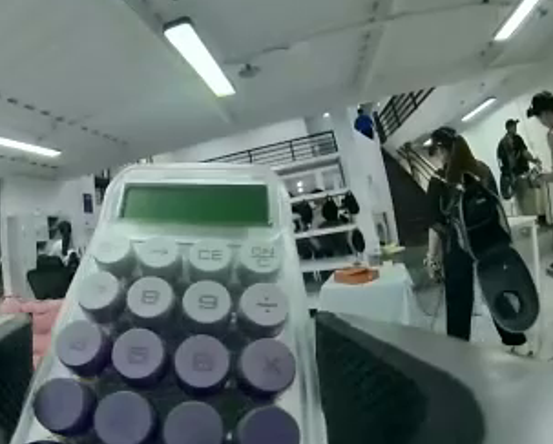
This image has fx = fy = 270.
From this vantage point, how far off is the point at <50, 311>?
Maybe 143 cm.

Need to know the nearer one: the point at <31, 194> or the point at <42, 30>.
The nearer one is the point at <42, 30>.

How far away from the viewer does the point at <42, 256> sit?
237 cm or so.

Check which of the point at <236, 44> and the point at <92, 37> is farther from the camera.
The point at <236, 44>, I'd say.

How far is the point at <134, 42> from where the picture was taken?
189 cm, roughly.

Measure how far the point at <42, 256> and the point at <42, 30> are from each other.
approx 244 cm

